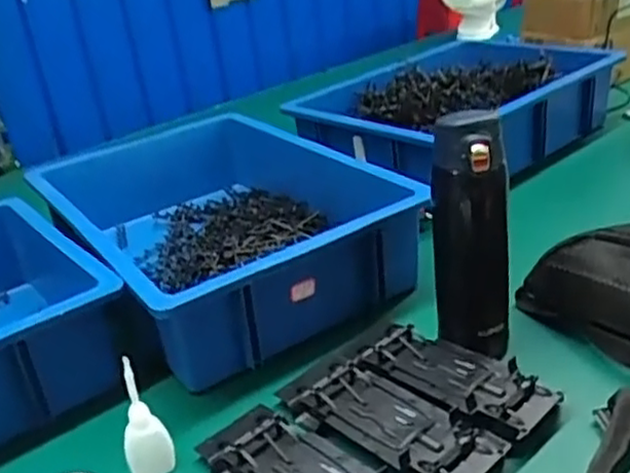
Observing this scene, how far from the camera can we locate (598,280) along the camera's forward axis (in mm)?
645

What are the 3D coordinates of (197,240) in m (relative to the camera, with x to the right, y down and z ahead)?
(-0.137, 0.004, 0.832)

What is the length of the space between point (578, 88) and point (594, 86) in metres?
0.032

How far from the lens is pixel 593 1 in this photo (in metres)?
1.353

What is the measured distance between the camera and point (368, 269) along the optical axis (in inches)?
28.14

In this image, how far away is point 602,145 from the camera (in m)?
1.043

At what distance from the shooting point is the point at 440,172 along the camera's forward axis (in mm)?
577

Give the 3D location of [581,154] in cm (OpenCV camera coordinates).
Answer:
(38.5, -11.8, 103.4)

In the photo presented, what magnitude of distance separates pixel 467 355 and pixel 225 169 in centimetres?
50.9

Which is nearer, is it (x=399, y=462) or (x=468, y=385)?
(x=399, y=462)

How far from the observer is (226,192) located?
40.11 inches

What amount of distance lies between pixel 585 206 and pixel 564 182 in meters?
0.060

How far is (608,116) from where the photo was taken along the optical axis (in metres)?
1.135

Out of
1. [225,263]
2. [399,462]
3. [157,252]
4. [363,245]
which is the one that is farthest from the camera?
[157,252]

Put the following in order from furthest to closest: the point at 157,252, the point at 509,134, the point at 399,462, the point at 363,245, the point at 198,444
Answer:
the point at 509,134
the point at 157,252
the point at 363,245
the point at 198,444
the point at 399,462

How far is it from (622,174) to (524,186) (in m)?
0.148

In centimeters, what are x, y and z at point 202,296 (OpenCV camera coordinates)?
(-9.1, 4.9, 58.1)

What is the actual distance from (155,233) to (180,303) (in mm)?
357

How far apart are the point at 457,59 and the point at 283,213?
1.490 ft

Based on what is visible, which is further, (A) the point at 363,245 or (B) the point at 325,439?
(A) the point at 363,245

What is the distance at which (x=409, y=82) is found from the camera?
108.3cm

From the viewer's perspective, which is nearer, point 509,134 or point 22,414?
point 22,414

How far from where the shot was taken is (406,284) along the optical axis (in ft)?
2.470
